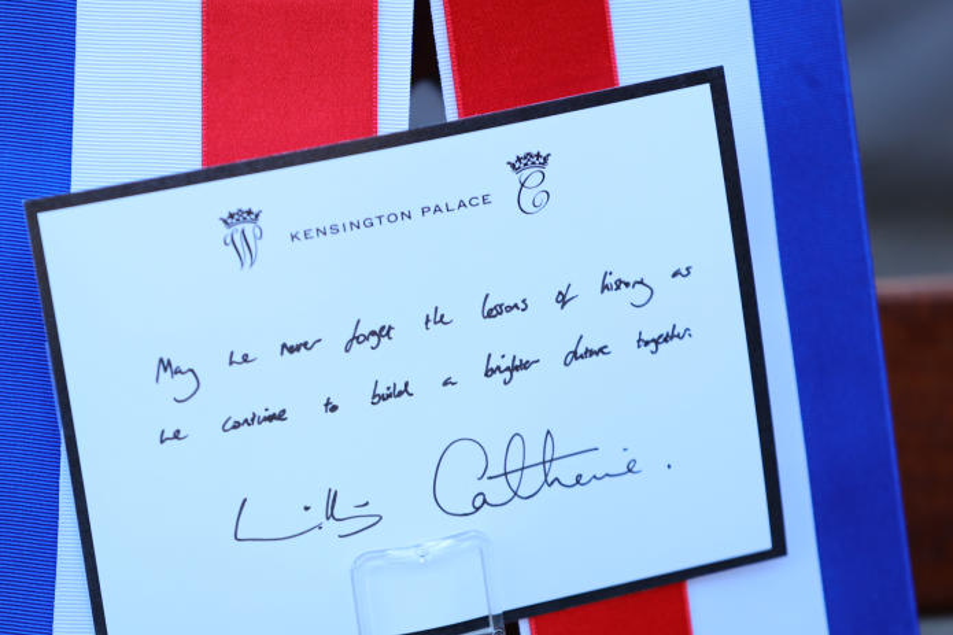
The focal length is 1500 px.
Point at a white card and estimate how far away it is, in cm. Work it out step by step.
Position in the image: (410, 376)
Opposite edges: (70, 464), (750, 288)
Apparent span = √((750 − 70)² + (464 − 288)²) = 702 px
True span ≈ 16.3 cm
Depth = focal length × true span ÷ apparent span = 1500 × 16.3 ÷ 702 = 34.8 cm
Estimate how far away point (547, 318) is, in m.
0.354
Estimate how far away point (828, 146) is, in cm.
37.5
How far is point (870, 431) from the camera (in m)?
0.379
